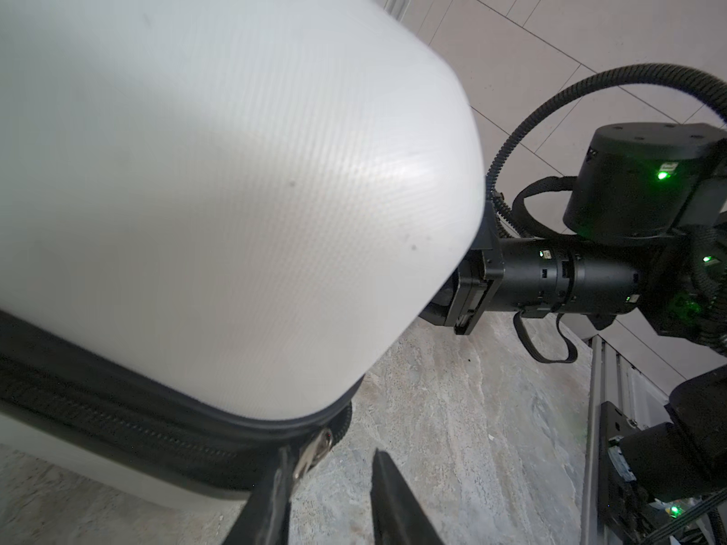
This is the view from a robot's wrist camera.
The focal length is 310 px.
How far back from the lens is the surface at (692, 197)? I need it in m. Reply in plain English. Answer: I'd estimate 0.21 metres.
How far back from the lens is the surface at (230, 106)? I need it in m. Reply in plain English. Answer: I'd estimate 0.05 metres.
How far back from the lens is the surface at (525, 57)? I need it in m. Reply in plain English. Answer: I'd estimate 0.63 metres.
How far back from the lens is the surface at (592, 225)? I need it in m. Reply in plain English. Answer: I'd estimate 0.23 metres.
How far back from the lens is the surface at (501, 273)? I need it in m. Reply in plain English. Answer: I'd estimate 0.23 metres.
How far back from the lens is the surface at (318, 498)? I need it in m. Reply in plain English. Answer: I'd estimate 0.19 metres.
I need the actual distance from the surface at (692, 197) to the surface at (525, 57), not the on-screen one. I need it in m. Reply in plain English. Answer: Somewhere around 0.55 metres.
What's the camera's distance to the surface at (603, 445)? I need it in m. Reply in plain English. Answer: Its depth is about 0.39 metres.
